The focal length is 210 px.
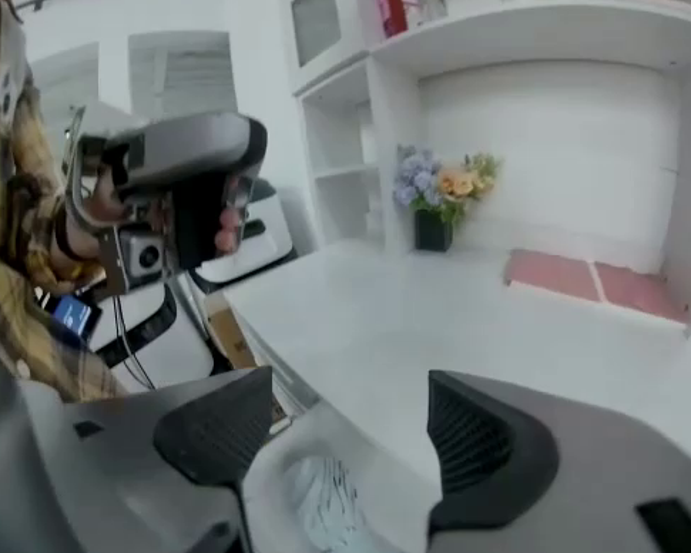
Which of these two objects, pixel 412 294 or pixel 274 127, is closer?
pixel 412 294

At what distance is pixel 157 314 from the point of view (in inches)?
26.40

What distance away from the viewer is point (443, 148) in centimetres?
52.6

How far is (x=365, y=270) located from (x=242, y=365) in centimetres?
58.5

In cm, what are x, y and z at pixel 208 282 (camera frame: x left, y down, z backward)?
(56.2, 3.2, -80.7)

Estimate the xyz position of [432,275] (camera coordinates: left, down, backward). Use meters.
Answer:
(-0.200, 0.000, -0.473)

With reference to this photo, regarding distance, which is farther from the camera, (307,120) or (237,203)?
(307,120)

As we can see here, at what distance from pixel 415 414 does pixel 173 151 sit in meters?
0.302

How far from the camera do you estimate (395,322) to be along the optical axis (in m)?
0.359

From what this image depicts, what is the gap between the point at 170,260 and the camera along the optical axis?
0.138 m

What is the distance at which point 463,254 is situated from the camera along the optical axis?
21.23 inches

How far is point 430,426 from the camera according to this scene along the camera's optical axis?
8.3 centimetres

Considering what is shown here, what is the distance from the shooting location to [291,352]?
0.331m

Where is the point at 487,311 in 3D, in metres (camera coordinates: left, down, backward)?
(-0.250, 0.065, -0.336)

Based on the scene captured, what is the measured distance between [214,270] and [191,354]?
15.60 inches

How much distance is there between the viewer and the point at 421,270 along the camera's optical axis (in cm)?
50.3

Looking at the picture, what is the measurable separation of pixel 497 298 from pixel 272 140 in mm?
1288

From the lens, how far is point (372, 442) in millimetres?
200

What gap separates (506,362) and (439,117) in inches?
24.60

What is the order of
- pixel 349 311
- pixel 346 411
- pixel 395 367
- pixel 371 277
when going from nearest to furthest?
pixel 346 411 → pixel 395 367 → pixel 349 311 → pixel 371 277

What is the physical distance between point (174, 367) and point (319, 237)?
78.9 cm

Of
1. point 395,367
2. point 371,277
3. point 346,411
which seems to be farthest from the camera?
point 371,277

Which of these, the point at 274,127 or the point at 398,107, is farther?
the point at 274,127
